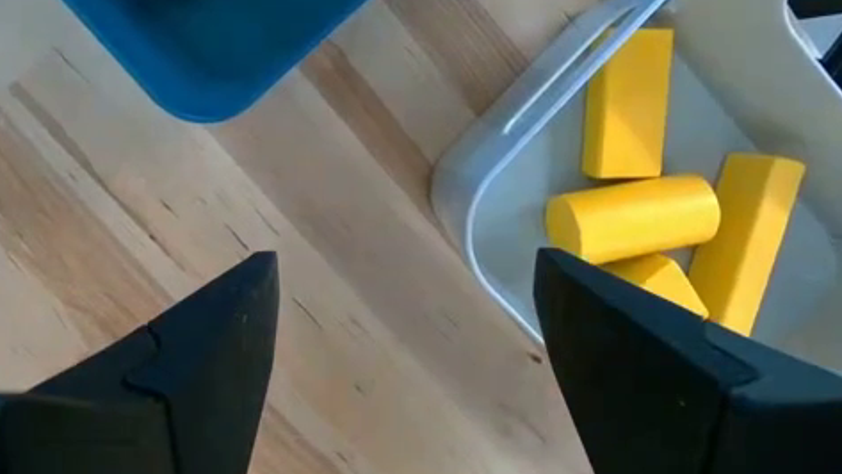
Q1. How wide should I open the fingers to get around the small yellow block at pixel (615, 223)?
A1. 2.9 cm or so.

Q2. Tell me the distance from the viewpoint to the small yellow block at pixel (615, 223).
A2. Estimated at 22.5 cm.

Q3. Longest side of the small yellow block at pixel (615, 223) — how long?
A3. 6.7 cm or so.

